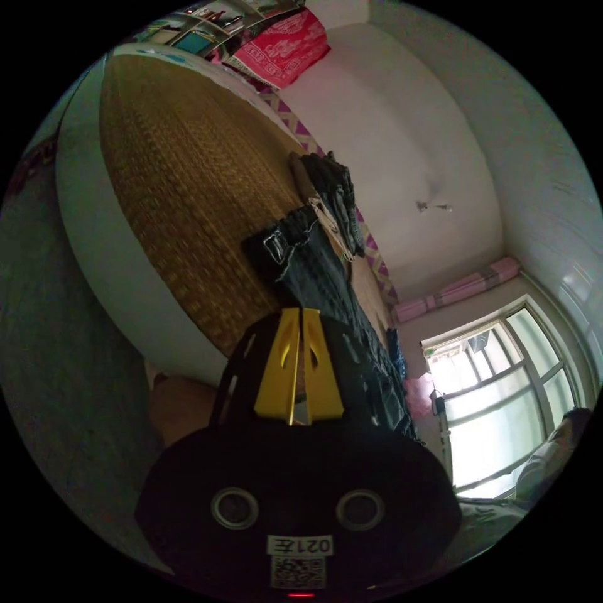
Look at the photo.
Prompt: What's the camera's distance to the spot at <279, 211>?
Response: approx. 35 cm

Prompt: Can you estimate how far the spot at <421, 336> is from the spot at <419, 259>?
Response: approx. 114 cm

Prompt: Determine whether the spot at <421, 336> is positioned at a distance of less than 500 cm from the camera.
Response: yes

